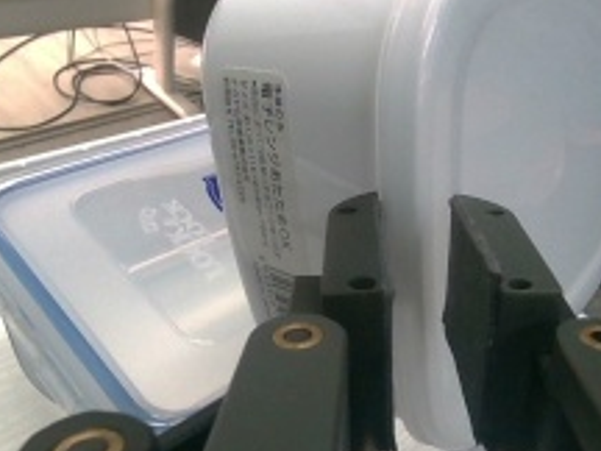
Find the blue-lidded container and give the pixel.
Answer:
(84, 285)

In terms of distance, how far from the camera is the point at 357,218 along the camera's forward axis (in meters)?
0.106

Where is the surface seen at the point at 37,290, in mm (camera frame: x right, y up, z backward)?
(-76, -19, -186)

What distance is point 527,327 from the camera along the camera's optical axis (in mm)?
79

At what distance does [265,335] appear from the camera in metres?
0.076

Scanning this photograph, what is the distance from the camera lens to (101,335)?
0.579 feet

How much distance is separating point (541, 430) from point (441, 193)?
0.055m

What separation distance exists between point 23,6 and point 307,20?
1.710 meters

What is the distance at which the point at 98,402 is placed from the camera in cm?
16.5

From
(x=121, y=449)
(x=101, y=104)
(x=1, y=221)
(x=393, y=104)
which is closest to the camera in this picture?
(x=121, y=449)

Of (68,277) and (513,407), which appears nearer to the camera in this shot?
(513,407)

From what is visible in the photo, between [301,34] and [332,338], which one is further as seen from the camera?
[301,34]

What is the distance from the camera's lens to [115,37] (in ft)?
7.458

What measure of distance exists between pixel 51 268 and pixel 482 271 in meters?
0.147

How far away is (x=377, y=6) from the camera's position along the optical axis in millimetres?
127

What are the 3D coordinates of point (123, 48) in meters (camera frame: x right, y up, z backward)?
(-0.601, 0.610, -2.226)

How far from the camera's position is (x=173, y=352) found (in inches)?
6.89
